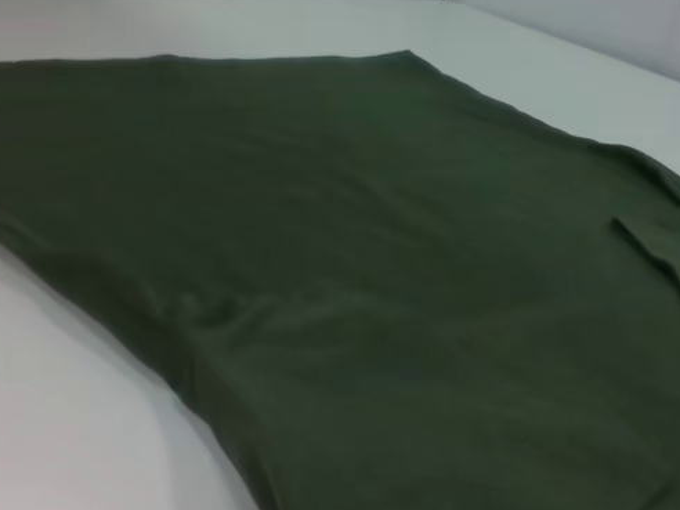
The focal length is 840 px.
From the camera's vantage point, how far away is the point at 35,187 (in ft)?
1.60

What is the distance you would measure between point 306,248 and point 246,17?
1.924 feet

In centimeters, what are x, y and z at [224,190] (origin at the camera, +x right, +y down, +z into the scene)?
(-7.3, -4.1, 52.9)

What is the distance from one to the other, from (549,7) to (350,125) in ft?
2.03

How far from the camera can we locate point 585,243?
537 mm

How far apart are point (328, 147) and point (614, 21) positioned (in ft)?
2.10

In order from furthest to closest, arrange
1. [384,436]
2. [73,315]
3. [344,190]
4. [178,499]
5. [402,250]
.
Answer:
[344,190] → [402,250] → [73,315] → [384,436] → [178,499]

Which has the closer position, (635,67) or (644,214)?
(644,214)

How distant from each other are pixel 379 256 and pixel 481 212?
0.373 ft

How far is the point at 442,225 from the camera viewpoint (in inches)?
20.83

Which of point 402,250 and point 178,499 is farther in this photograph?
point 402,250

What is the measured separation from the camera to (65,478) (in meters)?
0.29

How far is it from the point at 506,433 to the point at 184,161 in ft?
1.01

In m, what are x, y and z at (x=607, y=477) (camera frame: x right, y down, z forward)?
(0.103, 0.086, 0.330)

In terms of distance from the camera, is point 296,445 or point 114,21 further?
point 114,21

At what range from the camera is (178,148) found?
581mm

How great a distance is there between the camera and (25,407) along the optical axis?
0.32 metres

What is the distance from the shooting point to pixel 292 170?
1.890 feet

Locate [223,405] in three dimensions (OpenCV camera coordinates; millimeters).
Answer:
(-46, 59, 330)

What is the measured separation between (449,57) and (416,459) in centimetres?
72.0

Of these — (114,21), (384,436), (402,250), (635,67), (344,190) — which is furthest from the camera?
(635,67)

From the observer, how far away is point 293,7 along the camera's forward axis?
3.513 feet

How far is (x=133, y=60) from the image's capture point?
0.74 metres
